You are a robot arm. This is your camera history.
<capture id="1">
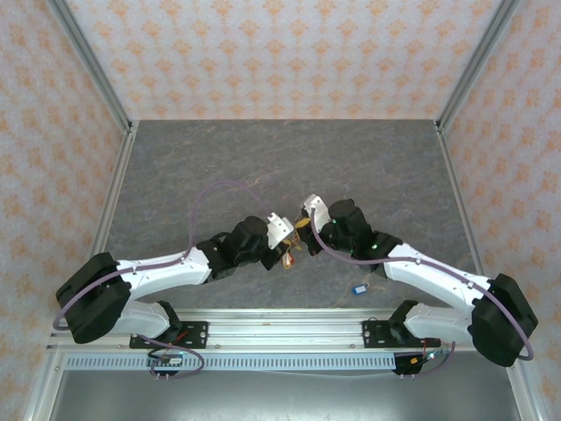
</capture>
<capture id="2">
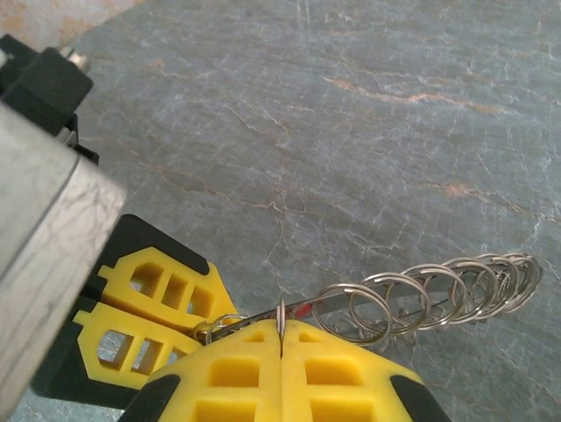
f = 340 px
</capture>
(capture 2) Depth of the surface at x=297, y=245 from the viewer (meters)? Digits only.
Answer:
0.272
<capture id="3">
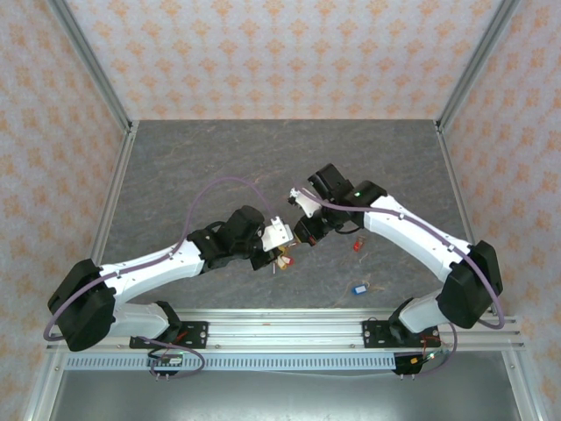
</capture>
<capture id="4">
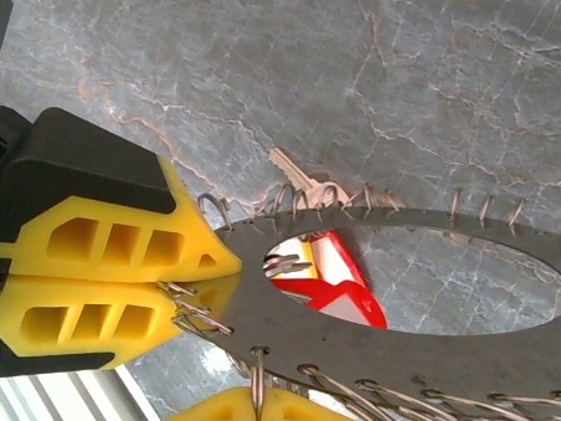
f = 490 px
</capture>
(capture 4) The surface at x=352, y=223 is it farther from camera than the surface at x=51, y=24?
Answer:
no
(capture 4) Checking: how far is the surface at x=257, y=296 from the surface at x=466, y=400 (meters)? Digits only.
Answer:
0.058
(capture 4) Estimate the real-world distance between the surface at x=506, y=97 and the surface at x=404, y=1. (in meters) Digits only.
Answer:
0.067
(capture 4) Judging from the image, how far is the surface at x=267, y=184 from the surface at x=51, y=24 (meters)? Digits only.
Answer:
0.190
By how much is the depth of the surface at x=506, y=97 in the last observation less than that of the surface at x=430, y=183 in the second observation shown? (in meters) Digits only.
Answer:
0.064
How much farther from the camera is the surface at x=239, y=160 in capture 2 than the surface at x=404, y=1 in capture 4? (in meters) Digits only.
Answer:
0.090
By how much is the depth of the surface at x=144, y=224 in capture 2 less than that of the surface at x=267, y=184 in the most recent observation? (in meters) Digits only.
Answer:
0.144
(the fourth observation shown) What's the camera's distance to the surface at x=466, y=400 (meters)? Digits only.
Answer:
0.092
